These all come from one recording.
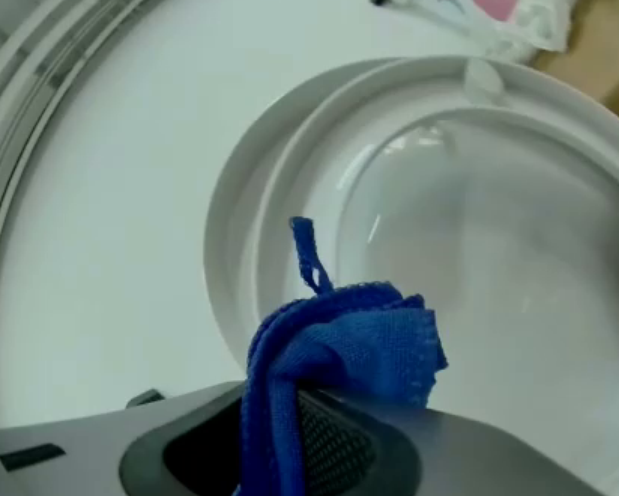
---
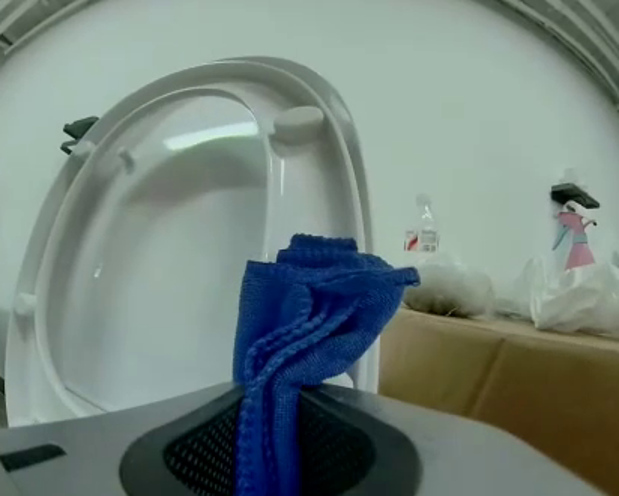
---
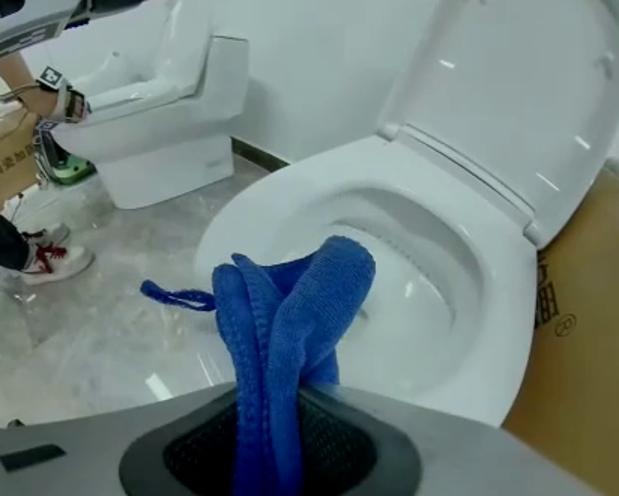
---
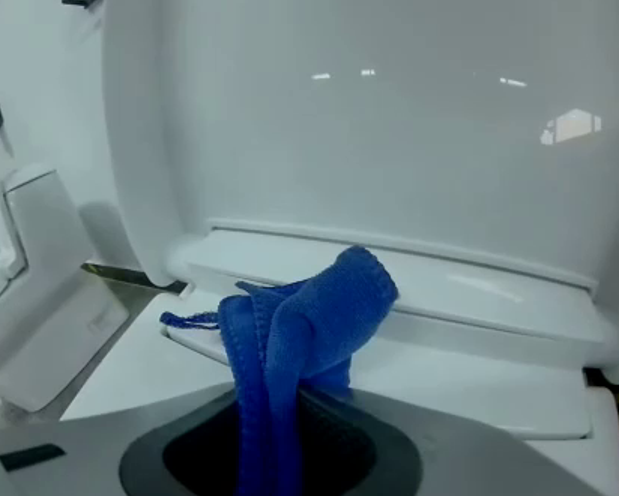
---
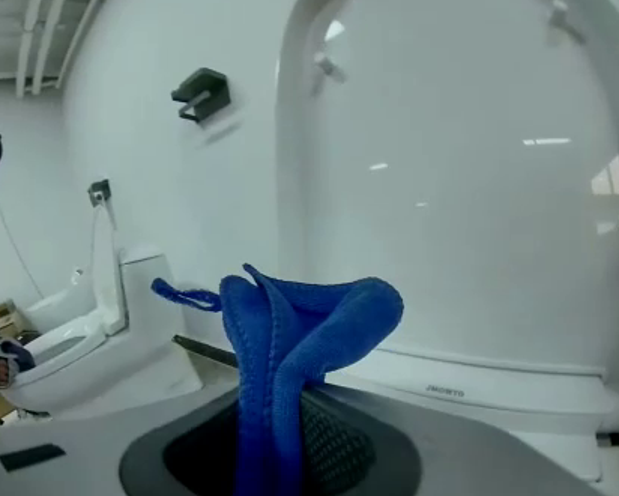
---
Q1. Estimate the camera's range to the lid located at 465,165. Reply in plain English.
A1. Roughly 7.5 inches from the viewpoint.

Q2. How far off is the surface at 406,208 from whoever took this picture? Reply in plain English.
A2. It's roughly 8.9 inches from the lens.

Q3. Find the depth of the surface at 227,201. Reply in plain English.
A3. Approximately 28.5 inches.

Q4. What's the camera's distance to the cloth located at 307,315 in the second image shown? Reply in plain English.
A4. Roughly 3.8 inches.

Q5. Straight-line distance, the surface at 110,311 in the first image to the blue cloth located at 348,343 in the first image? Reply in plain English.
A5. Close to 30.6 inches.

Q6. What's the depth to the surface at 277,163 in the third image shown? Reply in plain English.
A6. Around 44.1 inches.

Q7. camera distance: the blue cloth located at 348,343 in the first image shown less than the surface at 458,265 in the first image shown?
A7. yes

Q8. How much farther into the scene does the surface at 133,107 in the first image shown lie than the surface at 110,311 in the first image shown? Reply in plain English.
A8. It's 6.6 inches deeper.

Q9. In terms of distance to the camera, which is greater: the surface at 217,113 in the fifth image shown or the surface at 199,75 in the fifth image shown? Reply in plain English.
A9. My answer is the surface at 217,113 in the fifth image shown.

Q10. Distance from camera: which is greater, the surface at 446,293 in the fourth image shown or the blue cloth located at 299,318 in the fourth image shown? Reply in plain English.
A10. The surface at 446,293 in the fourth image shown sits farther back.

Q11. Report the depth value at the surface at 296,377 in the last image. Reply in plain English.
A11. I'd say 3.5 inches.

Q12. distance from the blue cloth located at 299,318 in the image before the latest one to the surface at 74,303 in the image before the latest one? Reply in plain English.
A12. ~36.3 inches

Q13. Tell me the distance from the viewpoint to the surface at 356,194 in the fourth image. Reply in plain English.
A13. It's roughly 5.6 inches from the lens.

